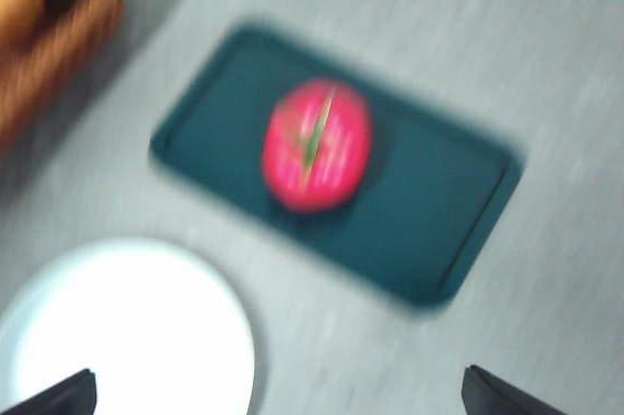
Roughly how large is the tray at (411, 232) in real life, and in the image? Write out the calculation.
True size ≈ 26.7 cm
Edges: (196, 80), (485, 240)
Apparent size = √((485 − 196)² + (240 − 80)²) = 330 px
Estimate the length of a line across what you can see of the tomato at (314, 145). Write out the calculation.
True size ≈ 7.0 cm
Edges: (267, 136), (367, 156)
Apparent size = √((367 − 267)² + (156 − 136)²) = 102 px
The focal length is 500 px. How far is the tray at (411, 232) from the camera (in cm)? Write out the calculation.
Distance = focal length × true size ÷ apparent size = 500 × 26.7 ÷ 330 = 40.5 cm
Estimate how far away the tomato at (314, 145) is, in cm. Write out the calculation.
Distance = focal length × true size ÷ apparent size = 500 × 7.0 ÷ 102 = 34.3 cm
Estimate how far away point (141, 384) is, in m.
0.358
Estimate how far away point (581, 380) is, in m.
0.356
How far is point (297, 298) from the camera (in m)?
0.374
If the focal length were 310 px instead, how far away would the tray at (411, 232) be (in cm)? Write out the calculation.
Distance = focal length × true size ÷ apparent size = 310 × 26.7 ÷ 330 = 25.1 cm
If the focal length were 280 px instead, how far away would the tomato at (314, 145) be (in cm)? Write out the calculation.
Distance = focal length × true size ÷ apparent size = 280 × 7.0 ÷ 102 = 19.2 cm
